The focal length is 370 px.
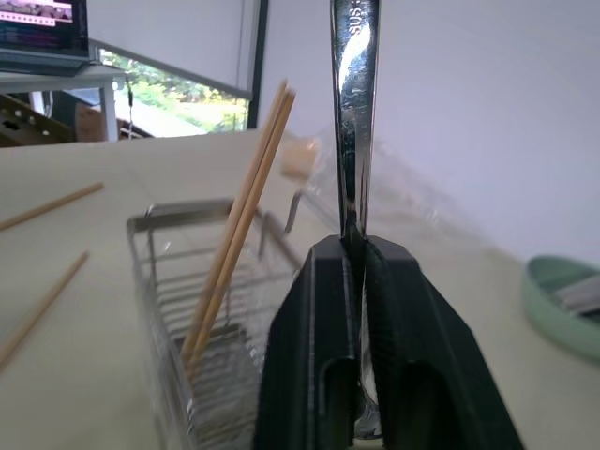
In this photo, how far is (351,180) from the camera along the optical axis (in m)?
0.087

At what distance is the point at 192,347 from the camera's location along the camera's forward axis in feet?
0.768

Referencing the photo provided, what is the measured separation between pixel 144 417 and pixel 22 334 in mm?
137

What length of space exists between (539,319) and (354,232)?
0.414 metres

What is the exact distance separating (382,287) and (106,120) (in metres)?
1.371

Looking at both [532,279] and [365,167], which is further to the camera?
[532,279]

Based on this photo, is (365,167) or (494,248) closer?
(365,167)

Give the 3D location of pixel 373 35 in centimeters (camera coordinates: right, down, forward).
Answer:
(1.8, -4.2, 8.2)

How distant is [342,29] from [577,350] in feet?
1.509

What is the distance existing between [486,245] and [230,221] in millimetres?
453

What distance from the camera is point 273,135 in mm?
253

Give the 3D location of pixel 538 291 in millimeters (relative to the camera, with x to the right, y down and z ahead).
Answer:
(271, 74, 407)

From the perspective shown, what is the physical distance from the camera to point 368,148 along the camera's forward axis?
8.6 cm

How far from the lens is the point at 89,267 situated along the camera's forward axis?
1.269 ft

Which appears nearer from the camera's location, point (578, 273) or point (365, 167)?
point (365, 167)

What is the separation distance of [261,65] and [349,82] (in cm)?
109.6

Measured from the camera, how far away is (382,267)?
0.251 ft

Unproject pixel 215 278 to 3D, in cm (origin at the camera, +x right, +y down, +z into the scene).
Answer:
(-5.1, 3.5, 23.9)

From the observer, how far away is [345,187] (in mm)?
88

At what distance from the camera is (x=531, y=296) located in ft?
1.356

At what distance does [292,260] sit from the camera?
22.6cm
